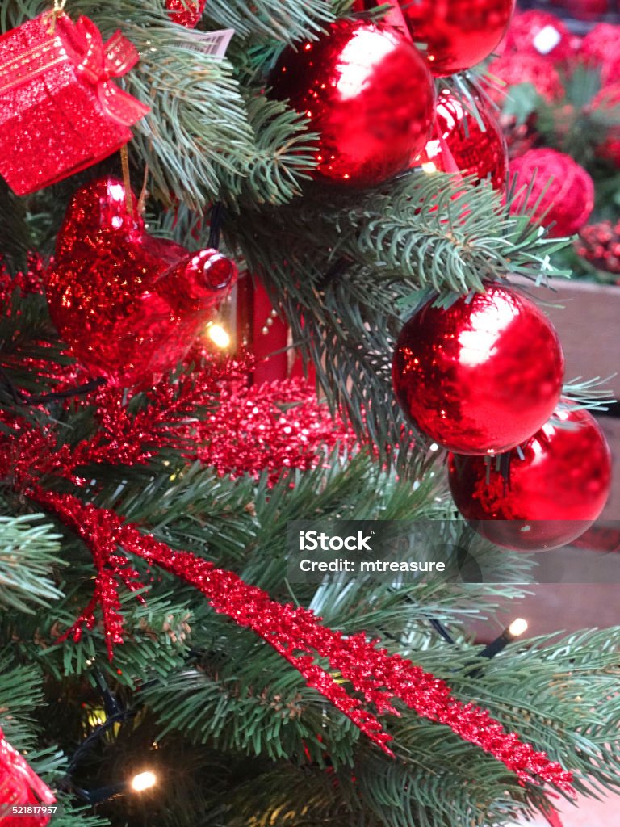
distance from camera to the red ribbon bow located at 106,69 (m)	0.504
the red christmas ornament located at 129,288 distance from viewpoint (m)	0.562
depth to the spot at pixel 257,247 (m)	0.662
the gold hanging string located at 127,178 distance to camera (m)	0.559
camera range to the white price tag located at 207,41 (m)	0.550
